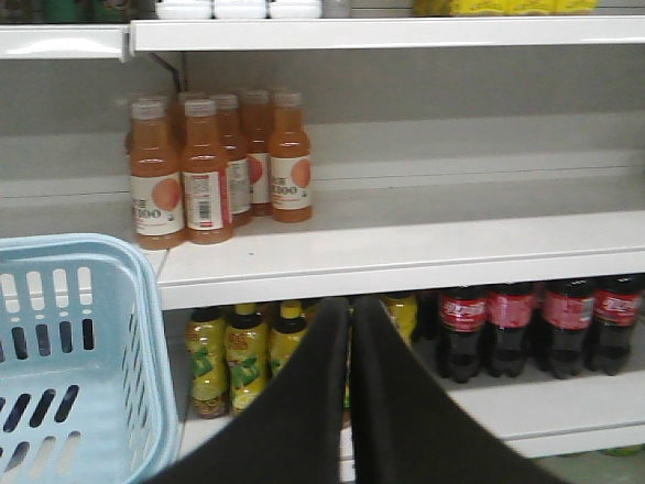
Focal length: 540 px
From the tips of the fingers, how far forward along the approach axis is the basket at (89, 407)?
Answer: 25.2 cm
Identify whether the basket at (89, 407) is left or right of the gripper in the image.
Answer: left
